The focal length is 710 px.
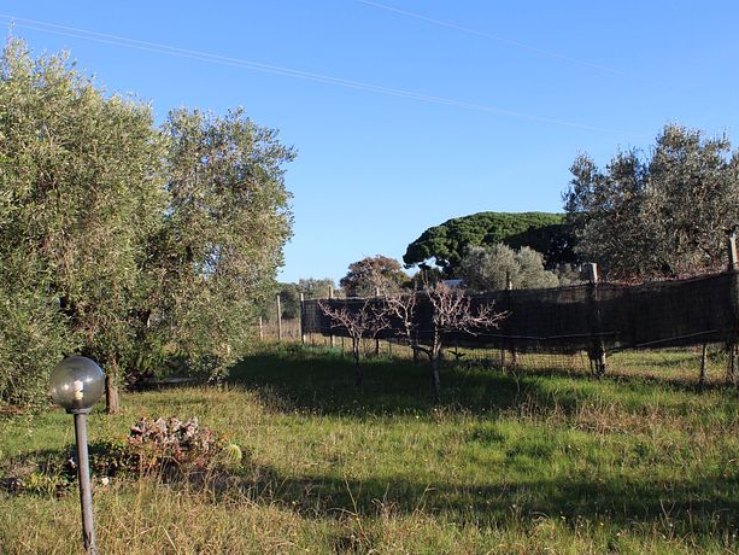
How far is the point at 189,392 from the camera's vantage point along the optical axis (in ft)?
54.0

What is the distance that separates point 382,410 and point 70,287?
530 centimetres

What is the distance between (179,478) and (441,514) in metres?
3.16

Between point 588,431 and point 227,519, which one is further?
point 588,431

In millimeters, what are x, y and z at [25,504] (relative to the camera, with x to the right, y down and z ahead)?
(-3135, 2073, 6421)

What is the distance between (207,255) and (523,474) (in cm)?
809

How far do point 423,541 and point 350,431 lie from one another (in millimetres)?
5196

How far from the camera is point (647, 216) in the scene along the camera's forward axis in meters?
16.4

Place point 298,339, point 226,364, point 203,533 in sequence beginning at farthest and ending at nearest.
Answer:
1. point 298,339
2. point 226,364
3. point 203,533

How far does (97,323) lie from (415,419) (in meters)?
5.56

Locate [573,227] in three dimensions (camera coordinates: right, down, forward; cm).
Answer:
(628, -154, 2223)

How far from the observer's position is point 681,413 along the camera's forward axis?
373 inches

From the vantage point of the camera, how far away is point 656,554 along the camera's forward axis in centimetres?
507

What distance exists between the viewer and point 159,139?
464 inches

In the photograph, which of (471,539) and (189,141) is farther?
(189,141)

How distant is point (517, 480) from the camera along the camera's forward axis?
7.43 meters

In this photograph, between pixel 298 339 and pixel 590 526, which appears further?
pixel 298 339

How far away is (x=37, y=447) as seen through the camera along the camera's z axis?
10.1m

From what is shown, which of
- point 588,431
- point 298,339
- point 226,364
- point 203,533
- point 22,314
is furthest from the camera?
point 298,339

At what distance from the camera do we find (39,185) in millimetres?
8687

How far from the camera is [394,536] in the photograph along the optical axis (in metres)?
5.31

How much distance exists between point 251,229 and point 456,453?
712 centimetres

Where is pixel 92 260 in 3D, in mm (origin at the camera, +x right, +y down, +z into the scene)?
(-3682, -232, 9371)
